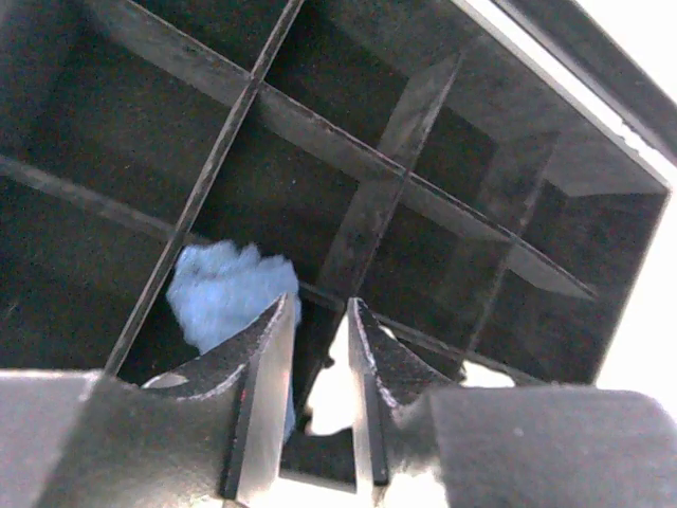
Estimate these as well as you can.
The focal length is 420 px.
How far is pixel (87, 198) from me, looking through this camera? Roughly is fine. Tell me briefly.
Roughly 166 millimetres.
Could you figure out which of pixel (522, 189) and pixel (47, 350) is farther away? Tell me briefly.
It's pixel (522, 189).
Seen from the camera, which is farther off, pixel (437, 302) or pixel (31, 307)? Tell me briefly.
Pixel (437, 302) sits farther back.
What's the range from the camera to pixel (362, 51)? Roughly is fine. Tell me briefly.
I'd estimate 250 millimetres.
i need the depth for pixel (567, 176)
Roughly is fine. Tell me briefly.
About 291 millimetres.
What's the spatial distance between pixel (31, 307) and pixel (567, 176)? Roughly is fine. Tell me briefly.
My estimate is 339 millimetres.
How much is the distance from pixel (522, 189) to pixel (87, 198)? Roughly is fine. Tell me briefly.
That's roughly 235 millimetres.
Estimate the true distance between pixel (362, 51) and pixel (47, 350). Roughly is fine. Tell me briefly.
About 242 millimetres.
